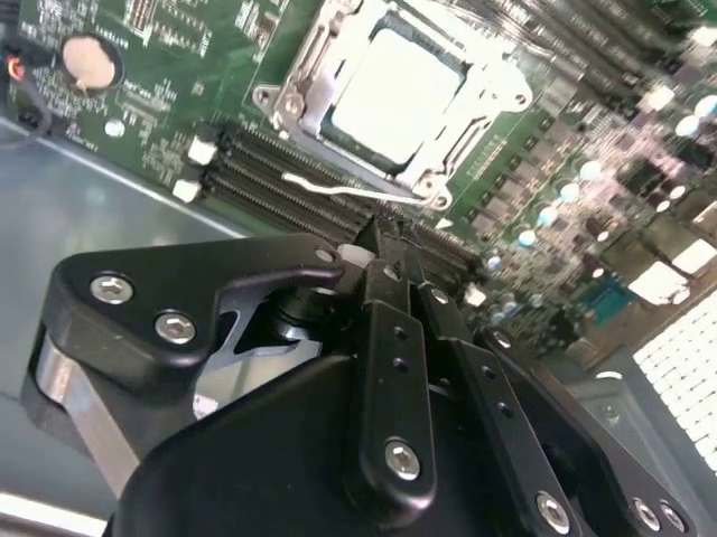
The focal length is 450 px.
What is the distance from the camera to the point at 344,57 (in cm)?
17.4

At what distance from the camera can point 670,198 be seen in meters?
0.200

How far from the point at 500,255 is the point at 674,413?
102mm

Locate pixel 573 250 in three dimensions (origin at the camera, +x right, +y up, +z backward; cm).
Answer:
(11.2, 0.9, -22.9)

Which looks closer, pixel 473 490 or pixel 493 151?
pixel 473 490

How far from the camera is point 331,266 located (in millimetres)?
108

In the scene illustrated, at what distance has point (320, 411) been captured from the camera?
73 millimetres

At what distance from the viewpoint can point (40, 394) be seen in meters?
0.075

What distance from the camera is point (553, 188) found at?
0.209 meters

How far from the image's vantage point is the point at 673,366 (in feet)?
0.652

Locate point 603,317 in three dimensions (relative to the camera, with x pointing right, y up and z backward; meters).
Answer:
(0.134, -0.028, -0.240)

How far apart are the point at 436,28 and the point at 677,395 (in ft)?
0.610

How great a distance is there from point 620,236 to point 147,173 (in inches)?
9.25

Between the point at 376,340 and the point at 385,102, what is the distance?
4.97 inches

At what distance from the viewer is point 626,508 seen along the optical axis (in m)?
0.076

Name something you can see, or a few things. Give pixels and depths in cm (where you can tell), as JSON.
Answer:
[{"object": "thin wire locking lever", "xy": [345, 190]}, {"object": "cpu cover", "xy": [299, 82], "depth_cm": 18.1}, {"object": "coin battery", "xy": [91, 62], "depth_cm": 17.7}]

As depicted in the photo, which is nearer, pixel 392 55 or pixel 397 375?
pixel 397 375
